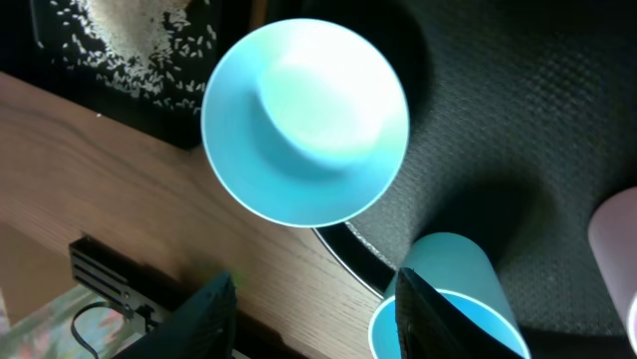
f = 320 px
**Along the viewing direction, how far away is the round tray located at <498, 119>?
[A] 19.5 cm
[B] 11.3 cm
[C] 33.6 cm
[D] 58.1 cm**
A

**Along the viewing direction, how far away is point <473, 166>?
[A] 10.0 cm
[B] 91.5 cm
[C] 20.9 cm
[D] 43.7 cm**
C

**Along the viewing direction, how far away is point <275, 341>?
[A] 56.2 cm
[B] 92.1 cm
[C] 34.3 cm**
C

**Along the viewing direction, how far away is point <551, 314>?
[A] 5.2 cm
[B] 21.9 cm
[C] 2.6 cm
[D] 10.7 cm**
B

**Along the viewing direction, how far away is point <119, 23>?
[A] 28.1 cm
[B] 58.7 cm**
A

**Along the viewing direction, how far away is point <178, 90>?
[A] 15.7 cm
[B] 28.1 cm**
B

